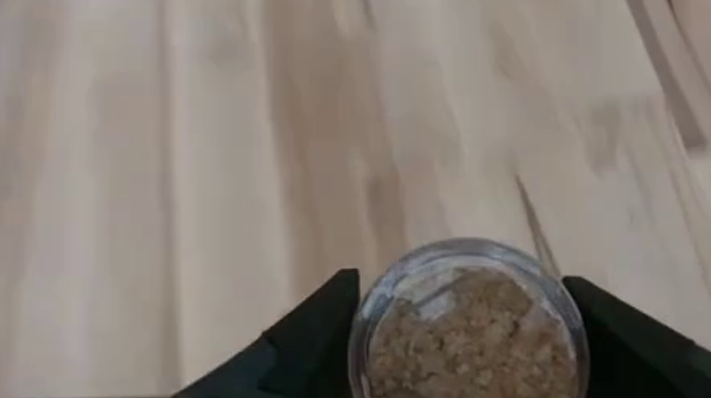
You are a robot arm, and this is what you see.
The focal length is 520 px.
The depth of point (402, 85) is twenty-four centimetres.
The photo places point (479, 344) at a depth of seven centimetres.
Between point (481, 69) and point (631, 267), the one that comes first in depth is point (631, 267).
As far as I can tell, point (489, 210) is twenty-one centimetres from the camera.
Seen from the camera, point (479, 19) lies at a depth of twenty-four centimetres.
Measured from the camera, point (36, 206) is twenty-seven centimetres away.
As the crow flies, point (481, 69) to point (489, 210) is seven centimetres.
